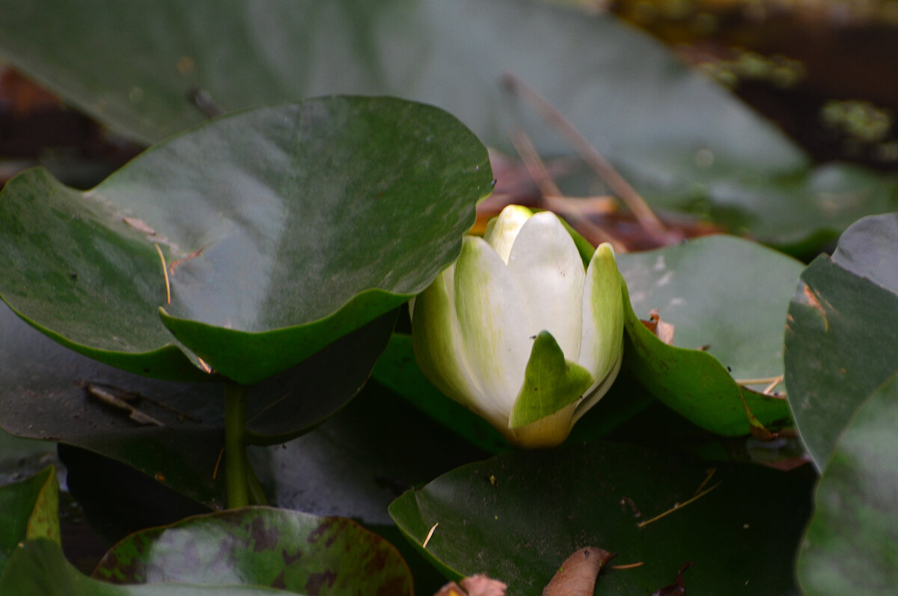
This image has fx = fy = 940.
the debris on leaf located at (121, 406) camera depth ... 11.7in
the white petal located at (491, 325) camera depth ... 10.0in
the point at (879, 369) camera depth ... 9.7in
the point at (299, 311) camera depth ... 10.8in
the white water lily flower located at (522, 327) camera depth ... 10.0in
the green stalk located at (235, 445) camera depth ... 11.0in
